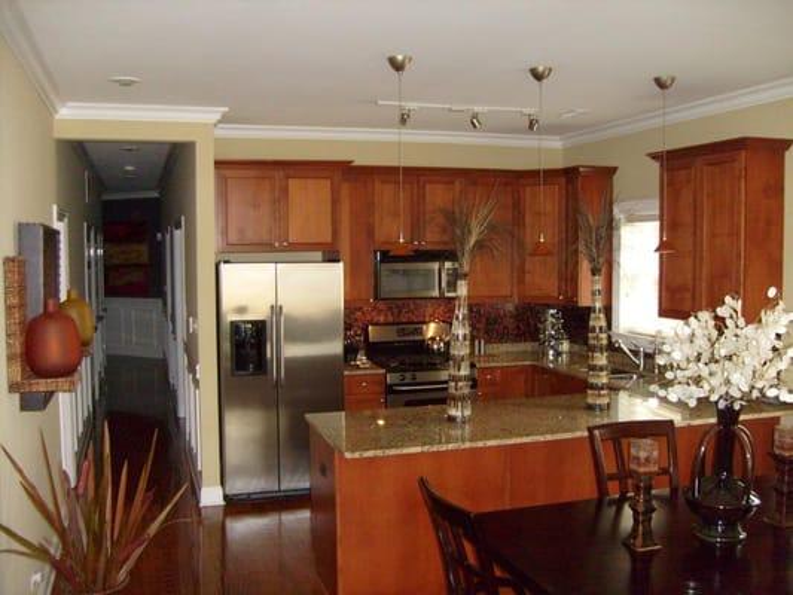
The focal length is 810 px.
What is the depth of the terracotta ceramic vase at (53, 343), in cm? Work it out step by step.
Edges: (54, 298), (54, 379)
Actual span ≈ 30.6 cm
Span in pixels = 379 - 298 = 81 px
Depth = focal length × actual span / span in pixels = 810 × 30.6 / 81 = 306.0 cm
